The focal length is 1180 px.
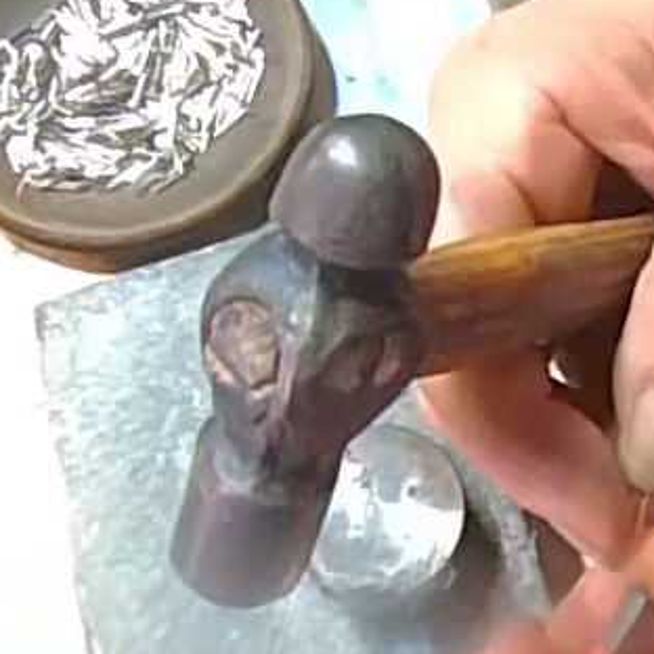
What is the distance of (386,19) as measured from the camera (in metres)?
0.375

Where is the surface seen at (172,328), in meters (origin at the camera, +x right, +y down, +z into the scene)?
(-0.036, 0.000, 0.285)

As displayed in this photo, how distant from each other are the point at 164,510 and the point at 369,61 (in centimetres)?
16.6

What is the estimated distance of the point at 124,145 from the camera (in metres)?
0.361

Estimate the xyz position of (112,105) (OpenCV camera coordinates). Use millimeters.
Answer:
(-66, -69, 366)

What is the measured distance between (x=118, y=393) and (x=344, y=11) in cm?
16.1

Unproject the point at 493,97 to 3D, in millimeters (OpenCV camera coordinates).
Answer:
(26, -35, 178)

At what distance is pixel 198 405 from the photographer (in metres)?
0.279

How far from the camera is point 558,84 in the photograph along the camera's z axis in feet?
0.581

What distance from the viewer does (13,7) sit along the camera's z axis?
1.236 feet

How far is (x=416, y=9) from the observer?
0.374 meters

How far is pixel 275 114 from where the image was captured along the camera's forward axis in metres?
0.351

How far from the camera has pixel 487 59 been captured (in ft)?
0.592

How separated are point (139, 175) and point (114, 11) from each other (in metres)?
0.060

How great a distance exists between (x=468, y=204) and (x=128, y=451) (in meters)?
0.129

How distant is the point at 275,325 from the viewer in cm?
13.4
